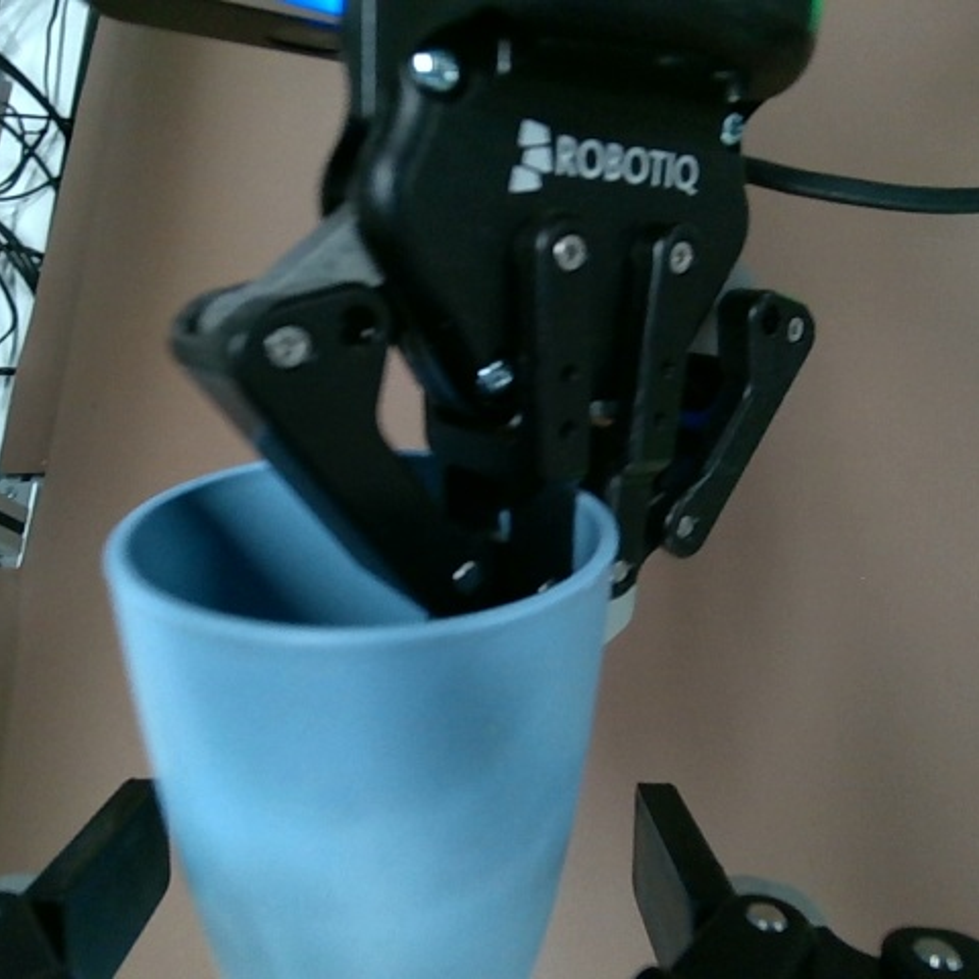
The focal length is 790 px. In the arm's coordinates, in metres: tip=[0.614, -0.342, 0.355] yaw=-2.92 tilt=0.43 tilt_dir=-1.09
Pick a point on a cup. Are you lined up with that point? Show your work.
Cup: pixel (370, 763)
Going straight down, the gripper lands at: (405, 797)
Gap right in the picture ≈ 0.006 m (measured parallel to the ground, though from here the point appears left of the landing spot)
Gap up in the picture ≈ 0.007 m
Picture right, in the arm's axes = (cos(yaw), sin(yaw)) = (cos(-2.92), sin(-2.92)) = (-0.976, -0.220)
Picture up, in the arm's axes = (-sin(yaw), cos(yaw)) = (0.220, -0.976)
Move = gap right × picture right + gap up × picture up = 0.006 × (-0.976, -0.220) + 0.007 × (0.220, -0.976) = (-0.004, -0.008) m
New position = tip + move = (0.614, -0.342) + (-0.004, -0.008) = (0.610, -0.350) m
Length of the move = √((-0.004)² + (-0.008)²) = 0.009 m
Lined up (within 0.02 m)? 0.009 < 0.02, so yes
